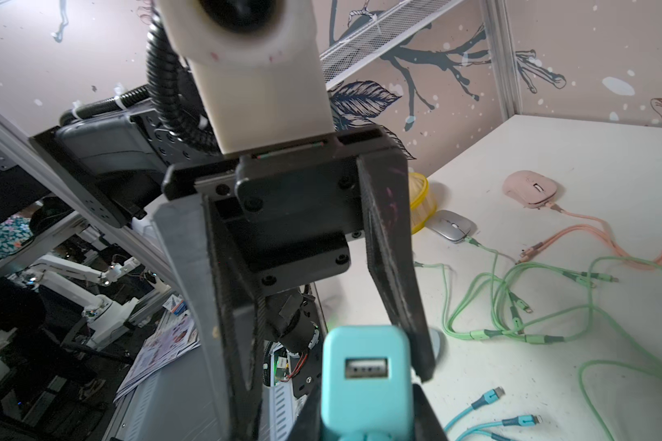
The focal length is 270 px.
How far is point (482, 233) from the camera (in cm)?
52.2
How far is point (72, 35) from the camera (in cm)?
49.7
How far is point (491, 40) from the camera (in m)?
0.727
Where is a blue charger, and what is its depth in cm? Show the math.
Location: (367, 413)
Edges: (321, 406), (412, 406)
Span in the image = 412 - 321 = 91 px
Physical span ~ 2.5 cm
Distance = focal length * physical span / span in the image = 270 * 2.5 / 91 = 7.4 cm
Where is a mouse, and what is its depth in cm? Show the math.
Location: (533, 189)
Edges: (507, 177), (551, 199)
Span in the image = sqrt((551 - 507)**2 + (199 - 177)**2) = 49 px
Physical span ~ 8.9 cm
Distance = focal length * physical span / span in the image = 270 * 8.9 / 49 = 49.0 cm
